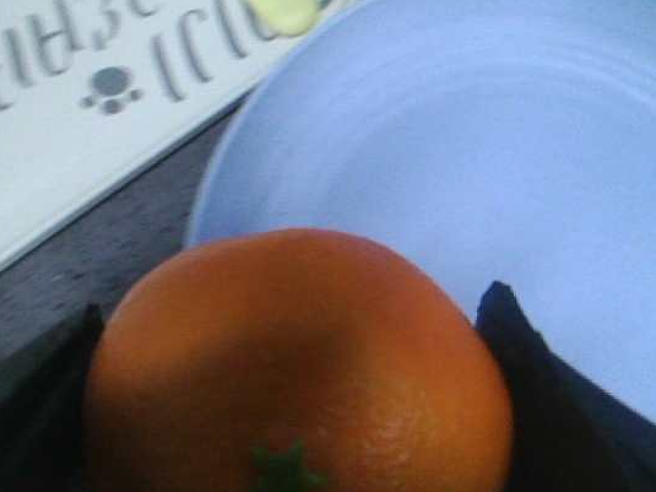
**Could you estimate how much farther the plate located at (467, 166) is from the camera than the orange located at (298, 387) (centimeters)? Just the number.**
13.6

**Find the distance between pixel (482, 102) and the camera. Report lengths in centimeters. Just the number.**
22.2

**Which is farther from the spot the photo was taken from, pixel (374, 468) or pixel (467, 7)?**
pixel (467, 7)

